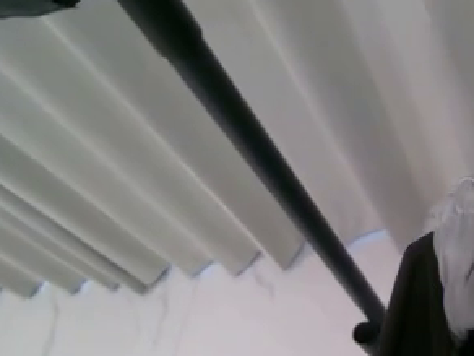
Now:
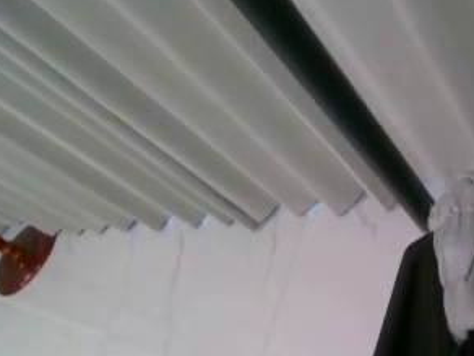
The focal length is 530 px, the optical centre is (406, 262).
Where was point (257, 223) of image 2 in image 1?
[145, 286]
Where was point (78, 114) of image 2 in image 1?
out of view
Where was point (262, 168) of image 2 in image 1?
[152, 229]
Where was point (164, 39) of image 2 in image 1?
[51, 99]
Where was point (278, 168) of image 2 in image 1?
[170, 229]
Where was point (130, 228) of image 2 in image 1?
out of view
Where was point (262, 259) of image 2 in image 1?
[150, 324]
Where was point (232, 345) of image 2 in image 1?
out of view
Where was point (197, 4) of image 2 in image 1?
[90, 66]
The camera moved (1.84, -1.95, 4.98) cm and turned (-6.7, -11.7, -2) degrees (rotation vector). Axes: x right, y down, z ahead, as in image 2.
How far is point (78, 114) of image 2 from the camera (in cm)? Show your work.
Match in image 1: out of view, so can't triangulate
Depth by eye ≈ 140.2 cm
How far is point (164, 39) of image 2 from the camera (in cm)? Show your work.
Match in image 1: (51, 99)
Lens distortion: too large to triangulate
Depth by eye ≈ 111.2 cm
